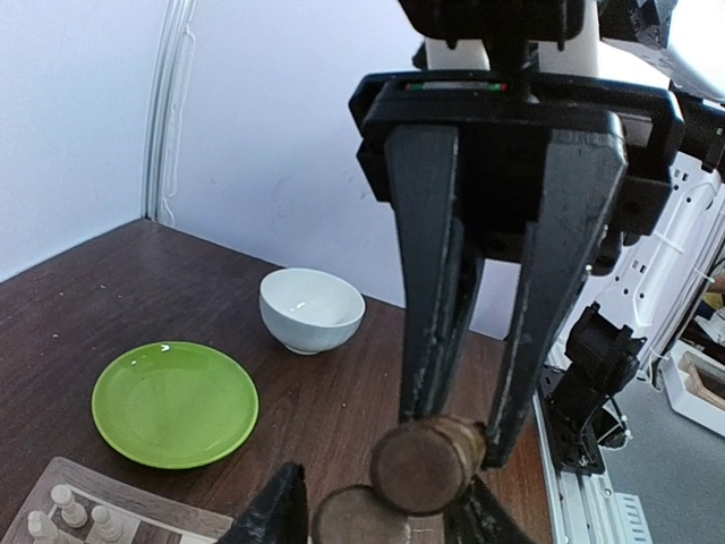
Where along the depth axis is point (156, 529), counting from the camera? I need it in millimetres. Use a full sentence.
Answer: Seen from the camera, point (156, 529) lies at a depth of 181 millimetres.
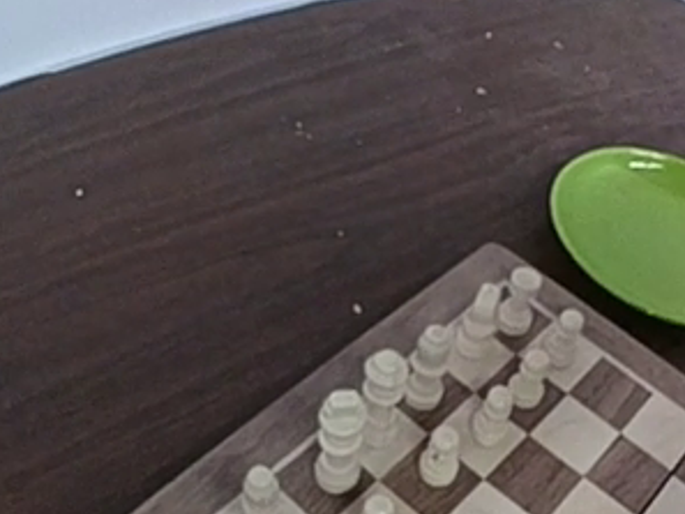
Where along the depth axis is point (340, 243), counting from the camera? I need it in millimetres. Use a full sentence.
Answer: Seen from the camera, point (340, 243) lies at a depth of 421 millimetres.
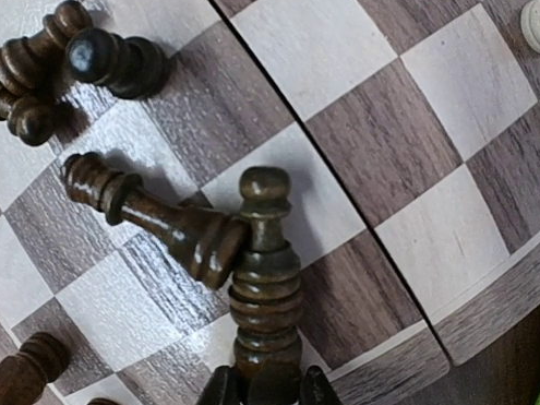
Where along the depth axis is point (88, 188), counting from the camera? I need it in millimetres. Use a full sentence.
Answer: Seen from the camera, point (88, 188) lies at a depth of 80 millimetres.
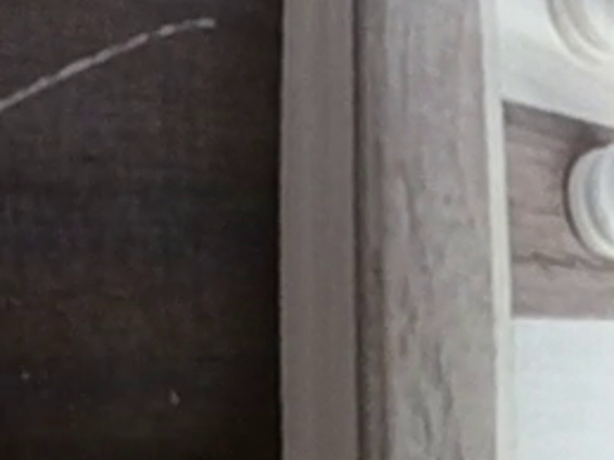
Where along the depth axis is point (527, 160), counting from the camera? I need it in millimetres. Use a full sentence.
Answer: Seen from the camera, point (527, 160) lies at a depth of 108 millimetres.
